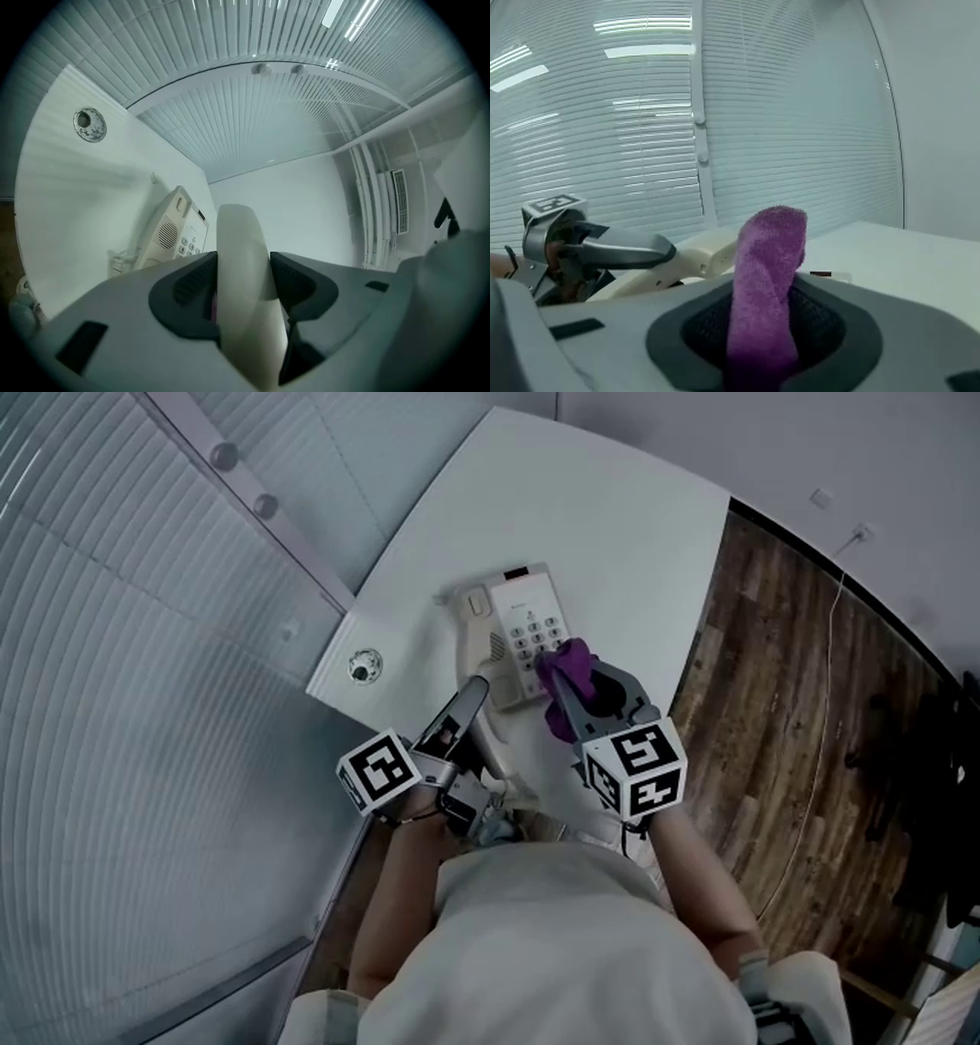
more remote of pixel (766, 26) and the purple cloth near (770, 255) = pixel (766, 26)
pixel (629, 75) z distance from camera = 0.44m
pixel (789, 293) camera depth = 0.08m
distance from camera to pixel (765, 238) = 0.09m
